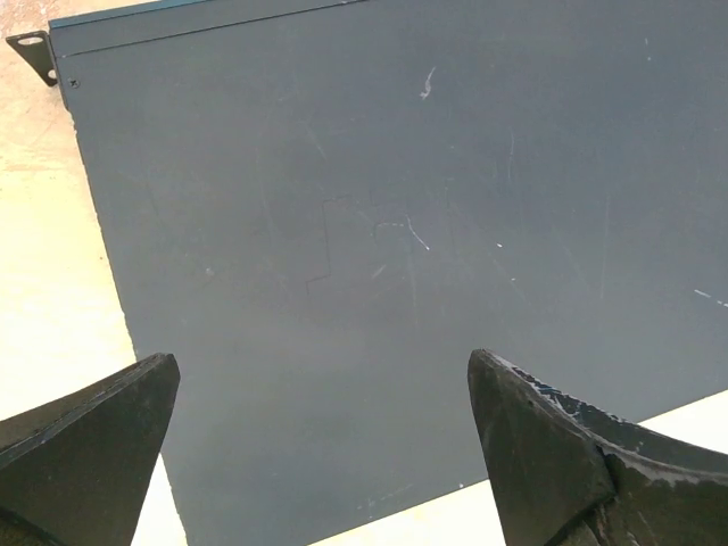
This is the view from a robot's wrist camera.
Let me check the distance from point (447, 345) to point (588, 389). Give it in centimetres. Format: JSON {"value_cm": 8.6}
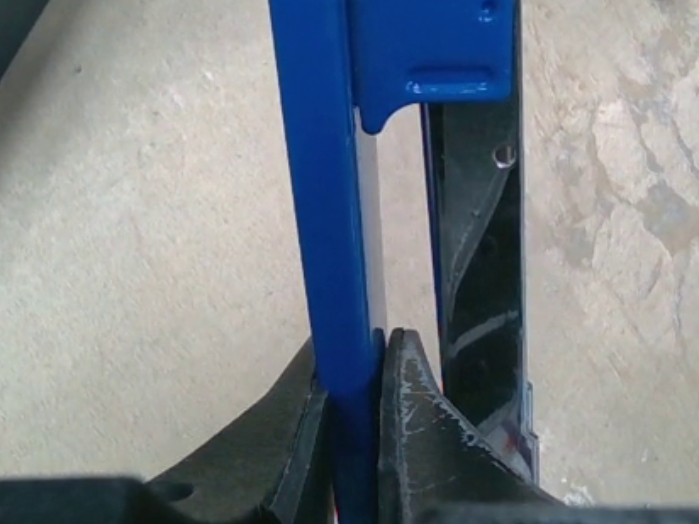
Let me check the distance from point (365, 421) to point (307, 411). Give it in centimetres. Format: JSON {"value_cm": 1.0}
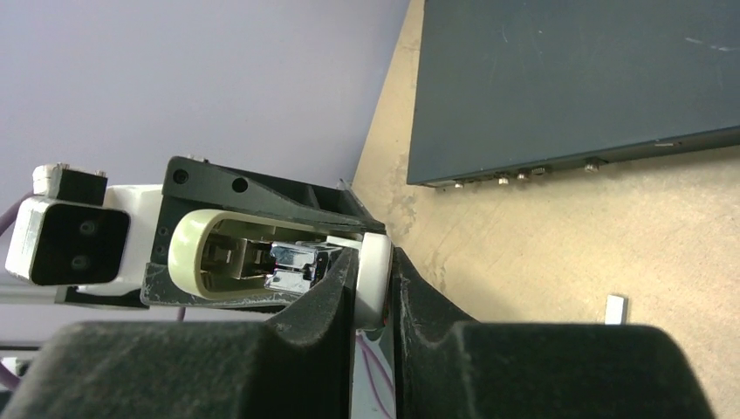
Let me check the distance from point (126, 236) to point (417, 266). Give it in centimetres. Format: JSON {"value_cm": 38.2}
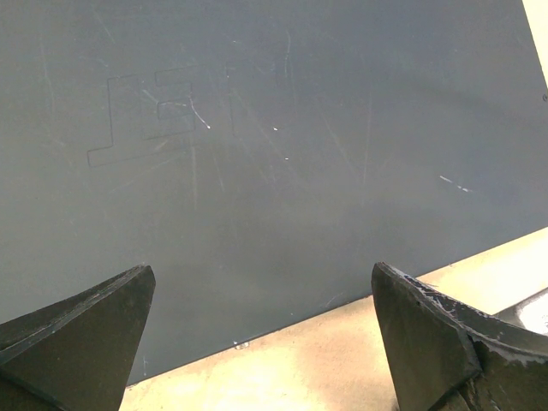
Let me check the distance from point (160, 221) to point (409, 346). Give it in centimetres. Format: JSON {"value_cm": 14.9}
